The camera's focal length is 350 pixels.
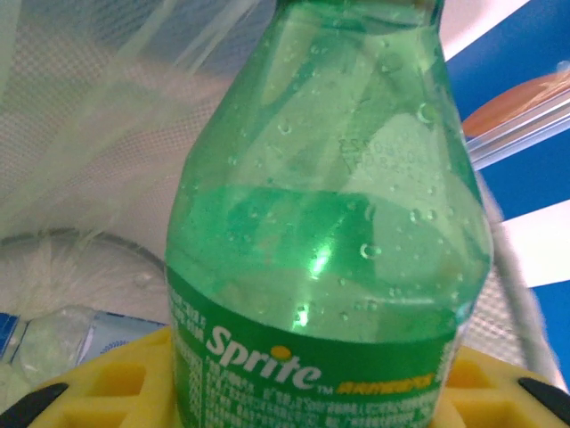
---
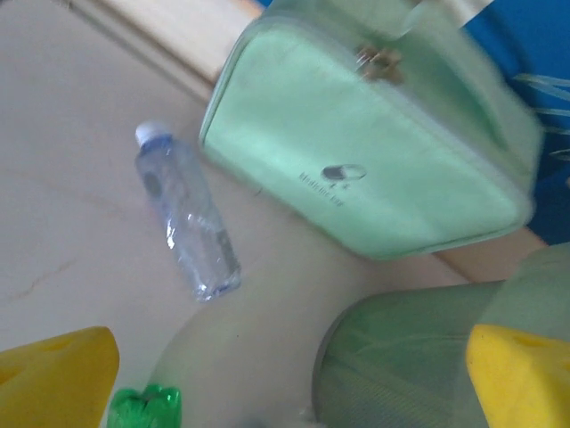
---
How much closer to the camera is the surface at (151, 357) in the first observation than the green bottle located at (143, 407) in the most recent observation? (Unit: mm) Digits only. 206
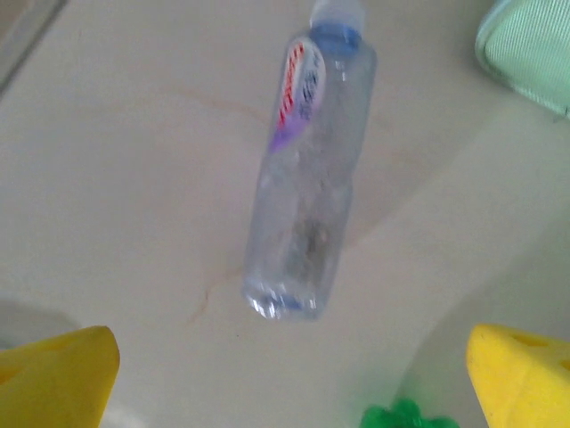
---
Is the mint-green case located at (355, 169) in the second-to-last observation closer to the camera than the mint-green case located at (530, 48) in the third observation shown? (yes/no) no
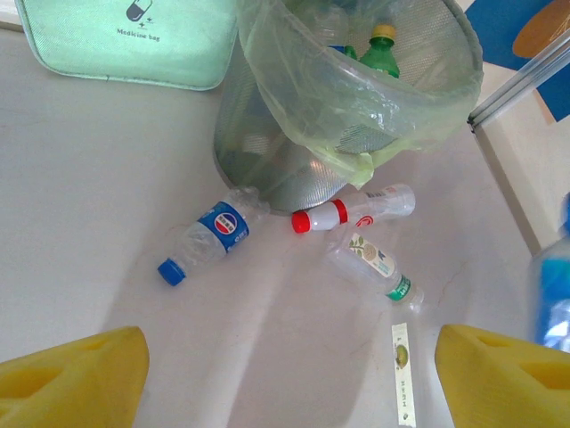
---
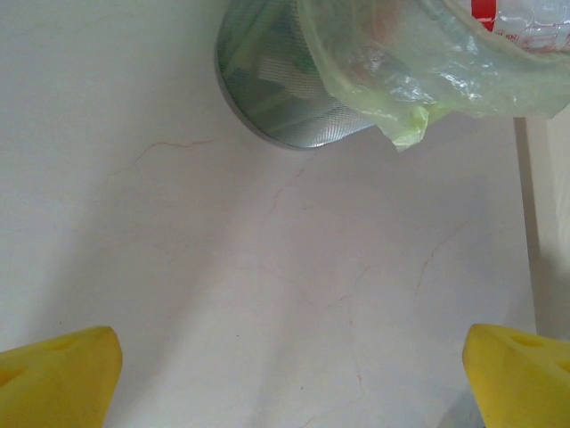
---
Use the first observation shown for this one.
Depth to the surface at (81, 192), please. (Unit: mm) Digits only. 215
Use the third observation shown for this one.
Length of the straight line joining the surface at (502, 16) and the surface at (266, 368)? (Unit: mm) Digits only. 256
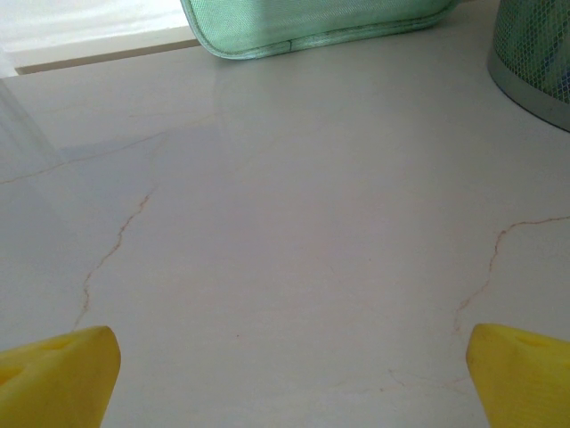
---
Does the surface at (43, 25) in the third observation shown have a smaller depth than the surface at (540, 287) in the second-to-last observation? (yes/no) yes
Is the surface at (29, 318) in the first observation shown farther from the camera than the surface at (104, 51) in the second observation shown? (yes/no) no
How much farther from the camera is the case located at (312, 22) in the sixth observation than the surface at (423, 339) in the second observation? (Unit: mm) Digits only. 52
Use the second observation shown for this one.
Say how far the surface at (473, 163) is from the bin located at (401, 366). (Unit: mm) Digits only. 156
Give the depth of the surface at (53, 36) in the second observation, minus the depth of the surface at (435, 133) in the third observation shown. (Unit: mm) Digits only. 120
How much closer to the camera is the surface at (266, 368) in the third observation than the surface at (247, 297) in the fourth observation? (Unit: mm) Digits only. 219
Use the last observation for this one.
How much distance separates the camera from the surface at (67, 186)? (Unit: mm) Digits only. 246
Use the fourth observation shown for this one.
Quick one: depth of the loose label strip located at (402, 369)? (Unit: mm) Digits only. 462
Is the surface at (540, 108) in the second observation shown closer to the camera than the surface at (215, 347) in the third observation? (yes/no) no
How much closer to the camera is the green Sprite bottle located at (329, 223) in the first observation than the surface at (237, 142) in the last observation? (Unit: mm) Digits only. 202
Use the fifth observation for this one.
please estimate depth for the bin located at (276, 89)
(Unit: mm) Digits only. 340
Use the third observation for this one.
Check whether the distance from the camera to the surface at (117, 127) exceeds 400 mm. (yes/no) no
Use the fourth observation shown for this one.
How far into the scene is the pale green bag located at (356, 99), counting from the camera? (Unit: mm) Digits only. 283
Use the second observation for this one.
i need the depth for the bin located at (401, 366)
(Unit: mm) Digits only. 263
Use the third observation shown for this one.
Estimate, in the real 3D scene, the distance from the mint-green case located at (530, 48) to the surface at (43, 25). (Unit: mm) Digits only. 307
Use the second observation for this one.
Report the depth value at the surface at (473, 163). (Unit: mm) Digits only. 227
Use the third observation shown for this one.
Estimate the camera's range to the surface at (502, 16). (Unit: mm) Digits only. 195
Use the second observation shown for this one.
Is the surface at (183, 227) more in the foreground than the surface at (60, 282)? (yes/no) no
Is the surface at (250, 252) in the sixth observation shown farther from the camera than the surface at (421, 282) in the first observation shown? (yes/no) yes
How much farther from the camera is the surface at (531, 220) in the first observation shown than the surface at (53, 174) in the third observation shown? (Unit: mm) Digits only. 322
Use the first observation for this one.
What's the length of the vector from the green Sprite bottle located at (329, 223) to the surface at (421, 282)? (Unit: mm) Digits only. 16
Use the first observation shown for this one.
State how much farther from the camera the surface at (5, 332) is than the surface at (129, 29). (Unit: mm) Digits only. 98
